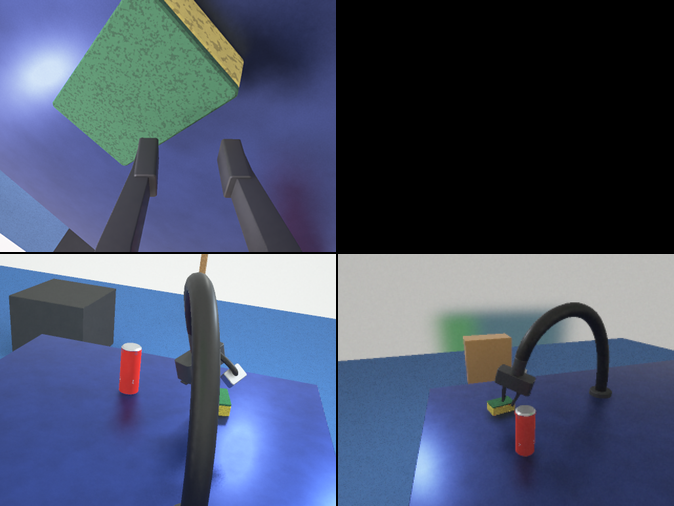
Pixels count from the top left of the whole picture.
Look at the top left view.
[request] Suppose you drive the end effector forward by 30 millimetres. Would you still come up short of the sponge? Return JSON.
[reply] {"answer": false}
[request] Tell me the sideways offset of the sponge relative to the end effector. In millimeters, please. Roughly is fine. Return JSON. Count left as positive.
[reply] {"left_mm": 19}
